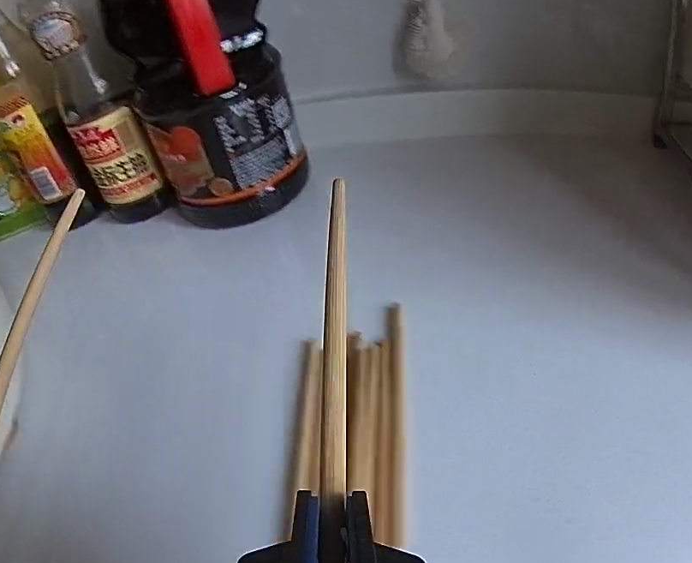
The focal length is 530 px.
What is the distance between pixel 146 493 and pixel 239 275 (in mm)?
149

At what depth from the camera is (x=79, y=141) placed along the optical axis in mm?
343

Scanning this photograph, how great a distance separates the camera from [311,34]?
37.1 cm

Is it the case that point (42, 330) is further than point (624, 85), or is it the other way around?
point (624, 85)

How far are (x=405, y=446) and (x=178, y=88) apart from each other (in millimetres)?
246

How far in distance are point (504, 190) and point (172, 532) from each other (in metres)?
0.294

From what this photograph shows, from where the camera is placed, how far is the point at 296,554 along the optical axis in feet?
0.283

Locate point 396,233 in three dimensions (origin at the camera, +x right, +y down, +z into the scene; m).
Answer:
(0.032, -0.031, 0.334)

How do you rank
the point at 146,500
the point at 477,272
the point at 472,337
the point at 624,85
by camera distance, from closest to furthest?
the point at 146,500 → the point at 472,337 → the point at 477,272 → the point at 624,85

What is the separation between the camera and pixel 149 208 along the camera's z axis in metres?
0.394

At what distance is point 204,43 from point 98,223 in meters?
0.213

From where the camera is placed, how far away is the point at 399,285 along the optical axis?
30.1 cm

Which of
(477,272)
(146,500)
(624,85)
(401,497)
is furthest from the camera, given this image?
(624,85)

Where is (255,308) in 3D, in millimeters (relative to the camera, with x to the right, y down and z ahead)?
(-53, 15, 306)

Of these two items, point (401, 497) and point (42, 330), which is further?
point (42, 330)

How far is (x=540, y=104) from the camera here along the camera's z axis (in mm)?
382

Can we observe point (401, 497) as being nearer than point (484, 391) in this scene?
Yes

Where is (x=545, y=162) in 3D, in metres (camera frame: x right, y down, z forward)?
(0.148, -0.094, 0.369)

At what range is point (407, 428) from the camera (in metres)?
0.234

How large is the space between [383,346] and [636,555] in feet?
0.521

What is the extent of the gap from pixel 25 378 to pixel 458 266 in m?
0.288

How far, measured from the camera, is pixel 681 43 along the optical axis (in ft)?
1.008

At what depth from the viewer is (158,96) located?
1.002 feet
